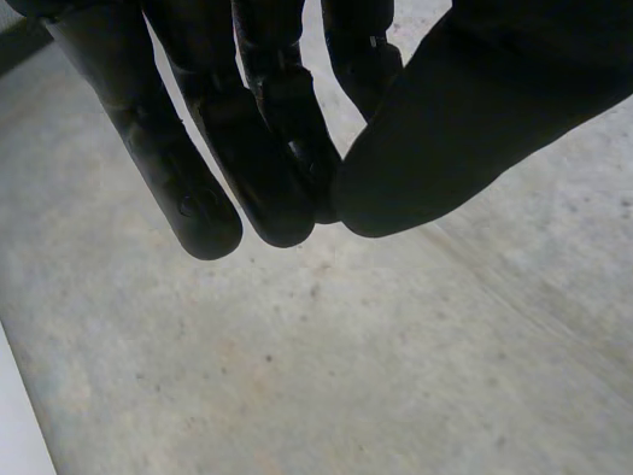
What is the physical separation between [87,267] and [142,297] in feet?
0.444

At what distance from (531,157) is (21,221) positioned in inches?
34.34

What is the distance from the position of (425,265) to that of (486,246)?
0.082 meters

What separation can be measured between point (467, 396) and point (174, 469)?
0.358m

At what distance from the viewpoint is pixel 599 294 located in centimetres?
52.5

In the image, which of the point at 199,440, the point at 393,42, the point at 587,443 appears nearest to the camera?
the point at 587,443

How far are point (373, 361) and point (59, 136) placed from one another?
2.638ft

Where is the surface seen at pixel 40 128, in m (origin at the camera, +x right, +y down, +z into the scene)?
(-0.576, -0.228, 1.015)

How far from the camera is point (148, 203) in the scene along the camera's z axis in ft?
2.652

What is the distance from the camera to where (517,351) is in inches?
20.49

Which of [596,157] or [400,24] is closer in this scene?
[596,157]

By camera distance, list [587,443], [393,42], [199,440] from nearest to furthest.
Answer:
[587,443]
[199,440]
[393,42]

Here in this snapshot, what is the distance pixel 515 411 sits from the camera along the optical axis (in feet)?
1.607

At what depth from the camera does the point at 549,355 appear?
1.669ft

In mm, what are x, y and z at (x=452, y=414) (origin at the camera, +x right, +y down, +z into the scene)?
(150, 194, 507)

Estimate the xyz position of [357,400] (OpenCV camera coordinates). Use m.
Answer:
(0.048, 0.191, 0.545)

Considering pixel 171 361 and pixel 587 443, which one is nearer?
pixel 587 443

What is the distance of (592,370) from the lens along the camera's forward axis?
0.488m

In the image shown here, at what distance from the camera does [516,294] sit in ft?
1.816

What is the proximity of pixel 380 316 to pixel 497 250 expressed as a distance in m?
0.170

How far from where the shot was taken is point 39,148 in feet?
3.223

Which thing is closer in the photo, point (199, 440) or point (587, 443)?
point (587, 443)

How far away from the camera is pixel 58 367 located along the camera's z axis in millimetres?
692
